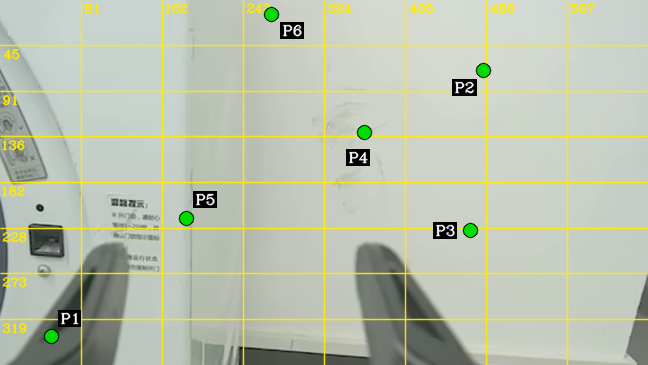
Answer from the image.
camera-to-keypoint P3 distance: 102.3 cm
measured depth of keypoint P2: 96.3 cm
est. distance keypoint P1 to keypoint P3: 98.5 cm
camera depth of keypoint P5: 34.2 cm
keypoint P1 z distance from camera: 8.2 cm
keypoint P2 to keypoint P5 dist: 72.7 cm
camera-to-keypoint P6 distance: 92.0 cm
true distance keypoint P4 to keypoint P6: 23.9 cm
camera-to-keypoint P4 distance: 97.9 cm
